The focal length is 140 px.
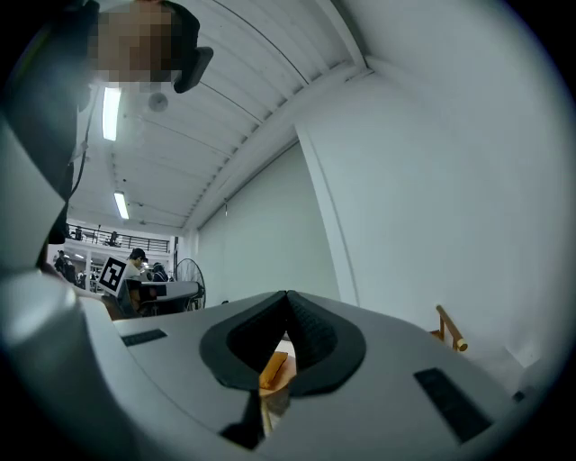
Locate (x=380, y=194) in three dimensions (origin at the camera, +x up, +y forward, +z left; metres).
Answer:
(0.186, 0.685, -0.525)

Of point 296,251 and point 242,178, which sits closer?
point 296,251

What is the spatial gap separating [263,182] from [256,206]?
0.33 meters

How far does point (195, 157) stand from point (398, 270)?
259.5 centimetres

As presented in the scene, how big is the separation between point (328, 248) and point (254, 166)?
1.47 meters

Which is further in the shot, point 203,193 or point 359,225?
point 203,193

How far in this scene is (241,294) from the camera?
1.63m

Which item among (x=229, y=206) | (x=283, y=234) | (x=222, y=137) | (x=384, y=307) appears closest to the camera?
(x=384, y=307)

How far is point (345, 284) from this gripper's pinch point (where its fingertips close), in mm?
773

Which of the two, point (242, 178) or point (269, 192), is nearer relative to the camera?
point (269, 192)

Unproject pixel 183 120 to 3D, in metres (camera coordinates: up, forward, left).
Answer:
(1.261, 1.116, 1.254)

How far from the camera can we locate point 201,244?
2.95 meters

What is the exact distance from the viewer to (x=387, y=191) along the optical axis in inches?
25.95

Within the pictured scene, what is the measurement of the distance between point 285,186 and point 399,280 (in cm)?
126.3

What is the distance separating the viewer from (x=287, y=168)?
145.1 centimetres

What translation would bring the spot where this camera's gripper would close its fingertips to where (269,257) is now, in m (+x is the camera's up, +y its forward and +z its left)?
(-0.272, 1.300, 0.197)

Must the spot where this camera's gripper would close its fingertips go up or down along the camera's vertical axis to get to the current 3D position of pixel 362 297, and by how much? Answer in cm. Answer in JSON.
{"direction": "down", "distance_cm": 35.0}

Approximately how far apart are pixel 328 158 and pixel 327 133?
260mm

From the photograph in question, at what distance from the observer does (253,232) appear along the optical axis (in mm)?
1648

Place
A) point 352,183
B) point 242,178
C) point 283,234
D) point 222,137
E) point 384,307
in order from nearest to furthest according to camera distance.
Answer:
point 384,307, point 352,183, point 283,234, point 222,137, point 242,178

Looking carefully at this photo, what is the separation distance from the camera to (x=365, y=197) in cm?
73.7

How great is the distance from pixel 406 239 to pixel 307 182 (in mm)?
935

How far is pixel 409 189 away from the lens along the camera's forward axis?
22.76 inches

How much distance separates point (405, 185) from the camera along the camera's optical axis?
1.953 feet

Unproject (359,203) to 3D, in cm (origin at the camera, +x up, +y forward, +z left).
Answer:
(13.5, 75.8, -42.5)

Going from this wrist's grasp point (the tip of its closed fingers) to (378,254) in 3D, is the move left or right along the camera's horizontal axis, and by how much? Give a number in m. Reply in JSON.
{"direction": "right", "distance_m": 0.493}

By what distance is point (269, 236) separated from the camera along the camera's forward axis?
1452 mm
